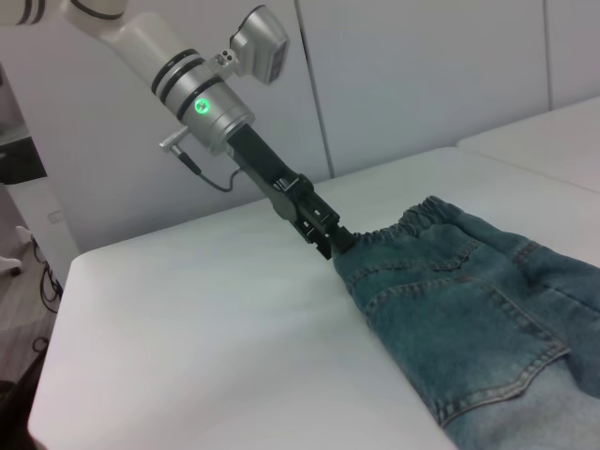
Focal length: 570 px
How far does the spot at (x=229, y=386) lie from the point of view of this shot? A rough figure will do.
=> That's 46 cm.
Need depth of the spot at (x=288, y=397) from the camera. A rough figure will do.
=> Roughly 43 cm.
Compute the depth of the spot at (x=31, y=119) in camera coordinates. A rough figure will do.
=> Around 75 cm.
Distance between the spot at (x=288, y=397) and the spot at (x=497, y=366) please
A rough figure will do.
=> Approximately 15 cm.
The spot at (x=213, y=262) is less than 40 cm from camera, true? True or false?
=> False
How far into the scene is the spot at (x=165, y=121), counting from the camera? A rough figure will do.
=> The spot at (x=165, y=121) sits about 79 cm away.
